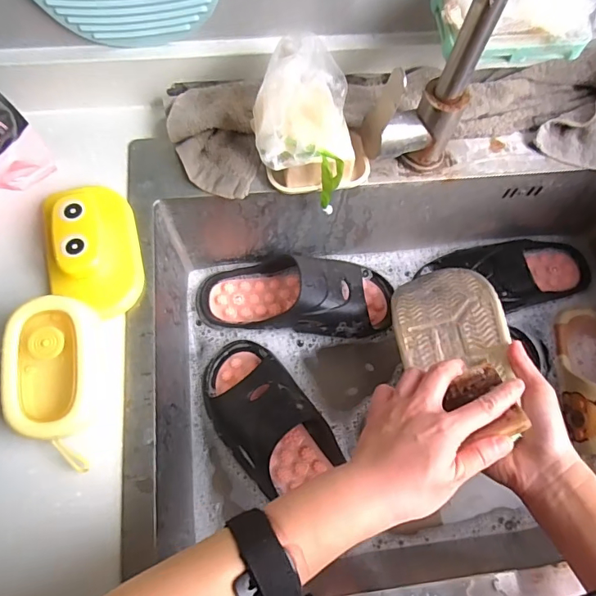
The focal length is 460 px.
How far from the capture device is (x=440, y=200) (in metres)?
0.505

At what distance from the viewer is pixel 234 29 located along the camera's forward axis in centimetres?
43.1

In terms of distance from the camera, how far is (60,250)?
370 mm

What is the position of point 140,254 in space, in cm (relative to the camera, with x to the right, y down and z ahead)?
(-14.5, -4.0, 41.8)

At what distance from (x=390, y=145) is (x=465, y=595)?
36.8cm

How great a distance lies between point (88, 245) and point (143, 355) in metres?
0.102

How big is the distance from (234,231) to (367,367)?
22.4 cm

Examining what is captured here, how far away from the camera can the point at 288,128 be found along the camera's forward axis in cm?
36.7

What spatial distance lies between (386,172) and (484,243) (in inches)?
8.32

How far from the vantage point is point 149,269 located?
41.7cm

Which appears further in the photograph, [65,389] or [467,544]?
[467,544]

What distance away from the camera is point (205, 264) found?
0.564 m

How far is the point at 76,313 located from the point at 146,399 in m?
0.088

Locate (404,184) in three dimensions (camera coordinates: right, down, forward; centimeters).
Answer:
(11.0, -11.7, 47.1)

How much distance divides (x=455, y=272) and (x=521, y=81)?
218 mm

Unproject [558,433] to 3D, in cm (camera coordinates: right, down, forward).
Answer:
(19.4, 10.1, 33.9)

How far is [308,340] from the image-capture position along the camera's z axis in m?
0.550

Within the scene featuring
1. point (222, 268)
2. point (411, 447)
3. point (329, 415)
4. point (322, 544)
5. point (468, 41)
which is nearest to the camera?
point (322, 544)

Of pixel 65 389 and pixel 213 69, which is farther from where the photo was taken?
pixel 213 69

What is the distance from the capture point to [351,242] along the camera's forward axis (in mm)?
569

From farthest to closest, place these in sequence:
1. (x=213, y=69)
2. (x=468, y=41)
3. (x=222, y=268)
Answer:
1. (x=222, y=268)
2. (x=213, y=69)
3. (x=468, y=41)

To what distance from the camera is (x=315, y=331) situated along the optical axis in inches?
21.63
